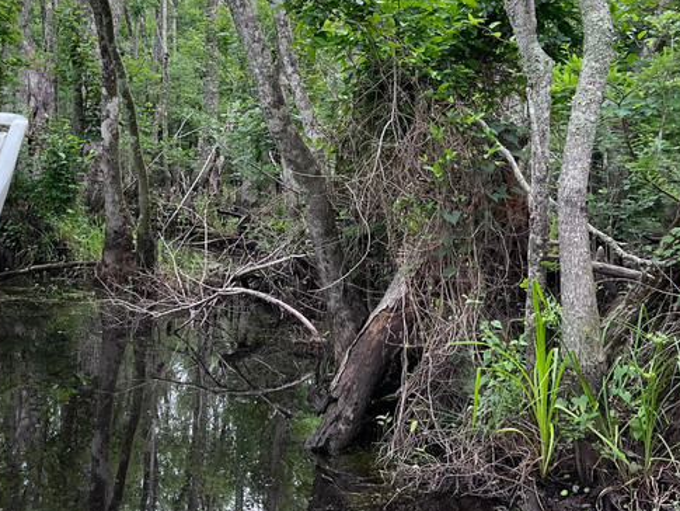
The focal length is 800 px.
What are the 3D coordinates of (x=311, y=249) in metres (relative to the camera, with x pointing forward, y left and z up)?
(5.71, 0.20, 0.06)

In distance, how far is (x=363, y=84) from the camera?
4.90 m

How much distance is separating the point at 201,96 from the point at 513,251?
12398 mm

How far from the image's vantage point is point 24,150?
8.97 meters

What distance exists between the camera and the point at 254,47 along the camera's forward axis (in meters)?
4.70

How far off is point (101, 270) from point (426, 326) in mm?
4399

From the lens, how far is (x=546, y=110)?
12.4ft

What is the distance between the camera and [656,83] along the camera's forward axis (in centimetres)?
453

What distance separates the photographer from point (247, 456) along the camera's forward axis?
421cm

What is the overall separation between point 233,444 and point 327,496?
0.83 m

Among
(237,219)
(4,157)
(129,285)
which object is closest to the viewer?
(4,157)

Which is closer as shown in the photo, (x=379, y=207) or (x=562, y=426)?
(x=562, y=426)

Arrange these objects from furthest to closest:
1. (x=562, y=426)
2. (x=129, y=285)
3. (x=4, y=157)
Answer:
(x=129, y=285), (x=562, y=426), (x=4, y=157)

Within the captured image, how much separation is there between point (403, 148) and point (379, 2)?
0.85 m

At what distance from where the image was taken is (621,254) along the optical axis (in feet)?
14.1

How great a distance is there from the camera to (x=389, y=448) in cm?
410

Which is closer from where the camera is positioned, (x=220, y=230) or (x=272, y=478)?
(x=272, y=478)

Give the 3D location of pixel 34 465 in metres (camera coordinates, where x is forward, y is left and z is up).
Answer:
(3.81, 1.43, -0.97)

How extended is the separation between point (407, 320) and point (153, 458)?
1535mm

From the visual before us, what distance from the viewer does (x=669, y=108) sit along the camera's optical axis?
3.63 meters

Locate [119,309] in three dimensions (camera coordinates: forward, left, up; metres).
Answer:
(7.28, 2.00, -0.47)

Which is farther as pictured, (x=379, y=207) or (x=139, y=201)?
(x=139, y=201)

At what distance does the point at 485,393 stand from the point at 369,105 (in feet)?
6.53
